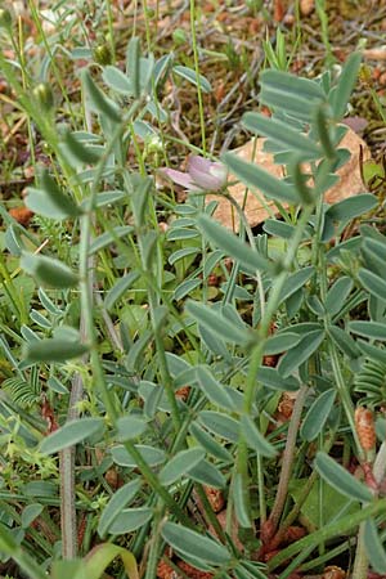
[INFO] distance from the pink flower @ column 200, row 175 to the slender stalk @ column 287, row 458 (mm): 71
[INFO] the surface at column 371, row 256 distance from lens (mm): 317
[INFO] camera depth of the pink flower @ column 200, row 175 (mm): 342
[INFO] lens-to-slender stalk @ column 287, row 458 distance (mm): 341
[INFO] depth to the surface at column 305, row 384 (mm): 339
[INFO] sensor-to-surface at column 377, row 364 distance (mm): 318
